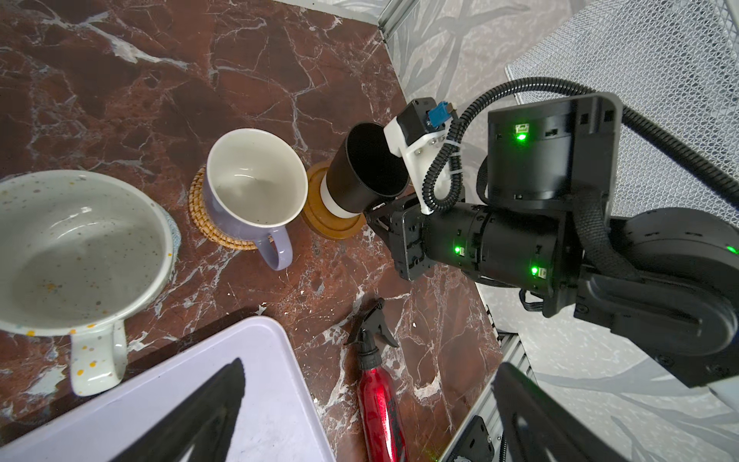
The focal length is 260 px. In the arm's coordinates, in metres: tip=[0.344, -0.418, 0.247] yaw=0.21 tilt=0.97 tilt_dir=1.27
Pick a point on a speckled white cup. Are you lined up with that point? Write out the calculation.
Speckled white cup: at (79, 247)
Where the gripper would land if lowered vertically: (237, 346)
Offset right in the picture: about -0.133 m
Offset up in the picture: about 0.076 m
Picture right, in the arm's axes = (cos(yaw), sin(yaw)) = (cos(0.21), sin(0.21)) = (0.978, 0.208)
Picture up, in the arm's axes = (-sin(yaw), cos(yaw)) = (-0.208, 0.978)
Move = offset right * picture right + offset up * picture up = -0.133 * (0.978, 0.208) + 0.076 * (-0.208, 0.978) = (-0.146, 0.047) m
Goal = tip + move = (0.344, -0.418) + (-0.146, 0.047) = (0.198, -0.371) m
Length of the move = sqrt((-0.146)^2 + 0.047^2) = 0.153 m
Lined up (within 0.02 m)? 0.153 >= 0.02, so no
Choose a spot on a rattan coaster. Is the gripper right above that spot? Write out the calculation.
Rattan coaster: at (201, 216)
Where the gripper would land if lowered vertically: (237, 346)
Offset right in the picture: about -0.054 m
Offset up in the picture: about 0.122 m
Picture right, in the arm's axes = (cos(yaw), sin(yaw)) = (cos(0.21), sin(0.21)) = (0.978, 0.208)
Picture up, in the arm's axes = (-sin(yaw), cos(yaw)) = (-0.208, 0.978)
Move = offset right * picture right + offset up * picture up = -0.054 * (0.978, 0.208) + 0.122 * (-0.208, 0.978) = (-0.078, 0.108) m
Goal = tip + move = (0.344, -0.418) + (-0.078, 0.108) = (0.266, -0.310) m
Length of the move = sqrt((-0.078)^2 + 0.108^2) = 0.133 m
Lined up (within 0.02 m)? 0.133 >= 0.02, so no
